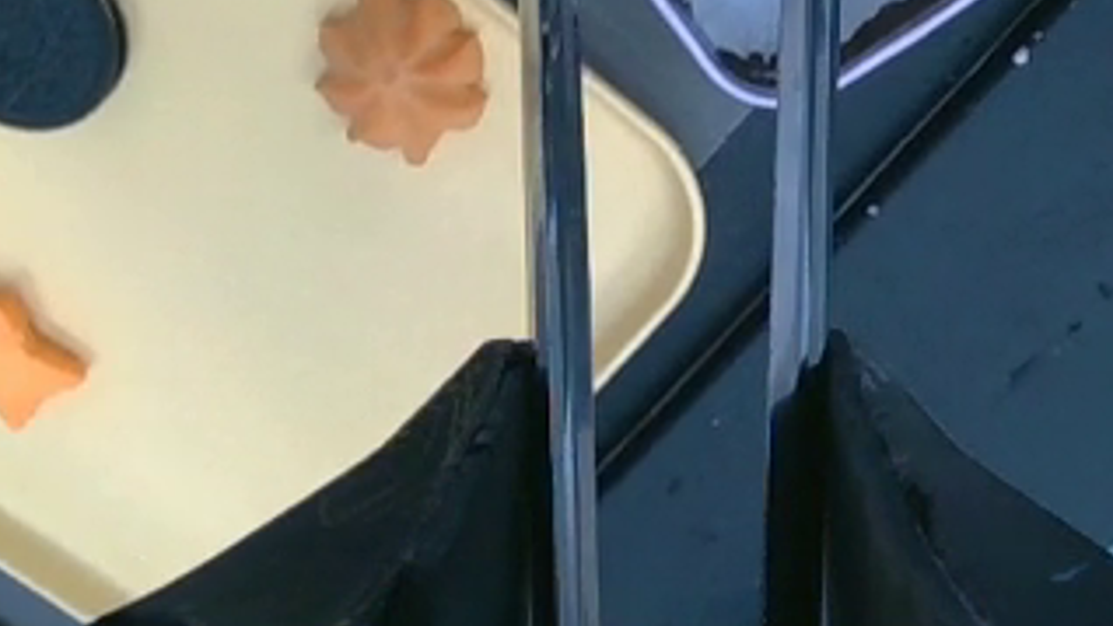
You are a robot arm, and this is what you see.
Prompt: gripper aperture needed for the orange flower cookie at (x=407, y=64)? Answer in a sentence.
Response: Width-wise, the orange flower cookie at (x=407, y=64) comes in at 3.9 centimeters.

Prompt: Tell me how far into the scene the yellow plastic tray sits, measured from the camera. Answer in a sentence.
Response: The yellow plastic tray is at a depth of 36.2 centimeters.

Prompt: Range to the orange flower cookie at (x=407, y=64)? Answer in a sentence.
Response: From the viewpoint of this photo, the orange flower cookie at (x=407, y=64) is 32.9 centimeters away.

